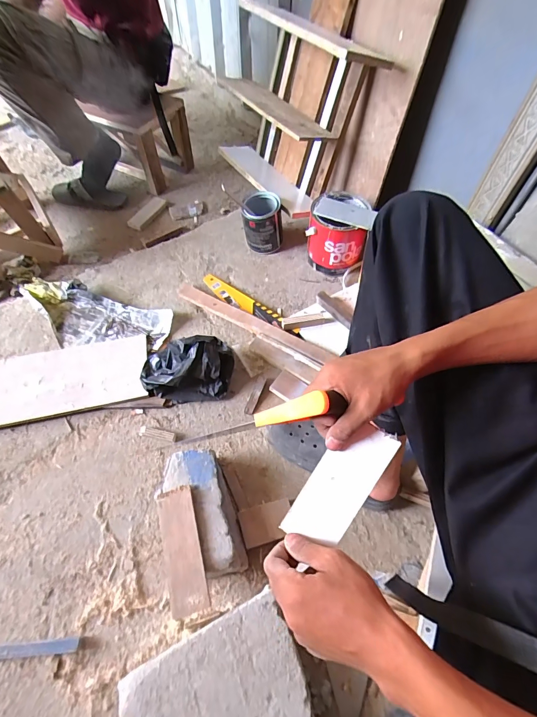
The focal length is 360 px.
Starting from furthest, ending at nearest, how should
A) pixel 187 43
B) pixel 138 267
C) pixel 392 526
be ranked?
pixel 187 43, pixel 138 267, pixel 392 526

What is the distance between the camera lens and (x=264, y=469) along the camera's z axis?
725 mm

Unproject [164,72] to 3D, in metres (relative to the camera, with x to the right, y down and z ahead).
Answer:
(-0.327, -0.900, 1.128)

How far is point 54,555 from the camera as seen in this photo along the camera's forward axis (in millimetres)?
645

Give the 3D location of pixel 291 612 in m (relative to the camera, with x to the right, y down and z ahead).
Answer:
(0.020, 0.218, 0.308)

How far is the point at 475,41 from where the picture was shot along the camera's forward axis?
0.77 meters

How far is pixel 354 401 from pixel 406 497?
43.2 cm

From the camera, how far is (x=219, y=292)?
95.5cm

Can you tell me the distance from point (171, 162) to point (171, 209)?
0.22 metres

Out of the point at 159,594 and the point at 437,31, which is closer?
the point at 159,594

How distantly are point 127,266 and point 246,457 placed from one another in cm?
65.0

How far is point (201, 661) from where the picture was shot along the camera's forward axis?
513 millimetres

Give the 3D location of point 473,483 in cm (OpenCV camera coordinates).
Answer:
(21.6, 13.2, 37.7)

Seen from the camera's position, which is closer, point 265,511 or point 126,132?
point 265,511

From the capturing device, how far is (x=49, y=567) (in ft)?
2.08

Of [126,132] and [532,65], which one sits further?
[126,132]

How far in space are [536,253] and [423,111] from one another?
1.485 ft

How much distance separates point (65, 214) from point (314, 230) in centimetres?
82.9

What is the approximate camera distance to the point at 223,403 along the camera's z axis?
802 millimetres

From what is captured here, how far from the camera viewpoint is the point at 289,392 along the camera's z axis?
79.6 centimetres

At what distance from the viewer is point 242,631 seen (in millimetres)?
531

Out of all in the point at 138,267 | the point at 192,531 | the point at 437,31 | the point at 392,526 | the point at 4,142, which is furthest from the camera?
the point at 4,142

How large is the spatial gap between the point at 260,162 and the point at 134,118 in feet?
1.27
